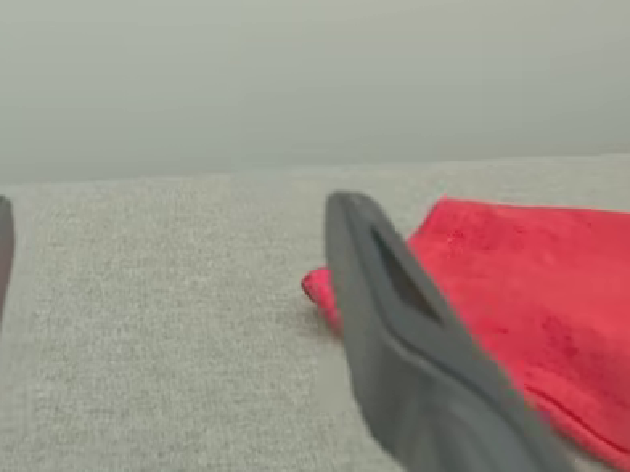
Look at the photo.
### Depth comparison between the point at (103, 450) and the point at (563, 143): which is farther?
the point at (563, 143)

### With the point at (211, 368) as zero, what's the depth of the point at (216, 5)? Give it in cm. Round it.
~33 centimeters

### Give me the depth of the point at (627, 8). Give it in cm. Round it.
~71 centimeters

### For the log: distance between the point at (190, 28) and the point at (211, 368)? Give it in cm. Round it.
~41 centimeters

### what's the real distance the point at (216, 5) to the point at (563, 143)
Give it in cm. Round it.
~34 centimeters

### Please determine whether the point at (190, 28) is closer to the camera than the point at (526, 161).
no

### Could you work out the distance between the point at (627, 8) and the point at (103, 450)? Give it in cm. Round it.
~60 centimeters

